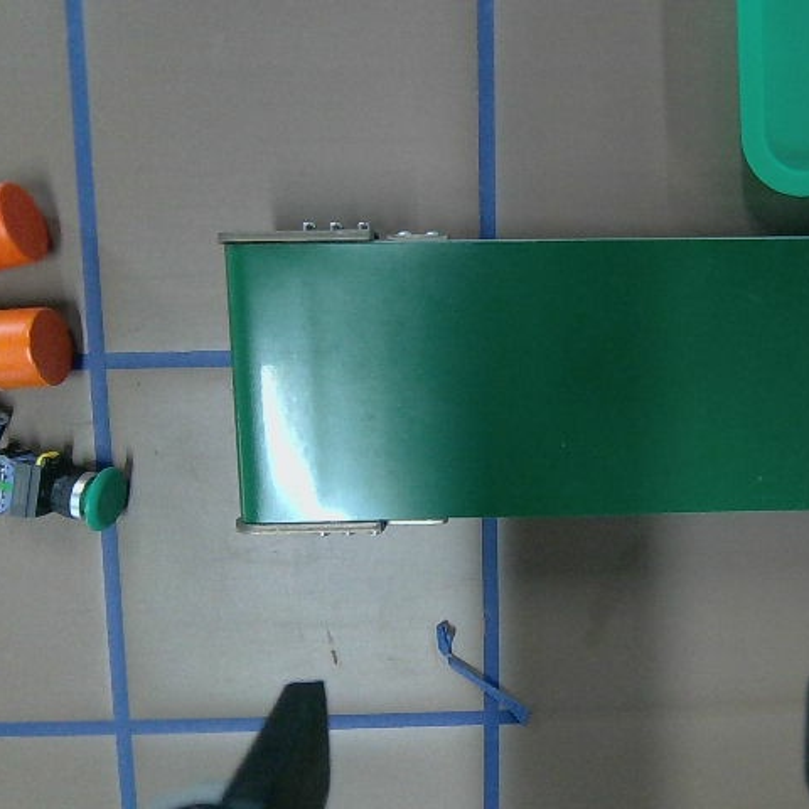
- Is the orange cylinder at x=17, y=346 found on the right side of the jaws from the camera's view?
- no
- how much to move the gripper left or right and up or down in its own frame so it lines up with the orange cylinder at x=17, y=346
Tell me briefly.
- Shift 29 cm left and 6 cm up.
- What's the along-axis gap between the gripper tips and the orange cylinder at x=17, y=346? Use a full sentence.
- The forward distance from the fingertips along the approach axis to the orange cylinder at x=17, y=346 is 28 cm.
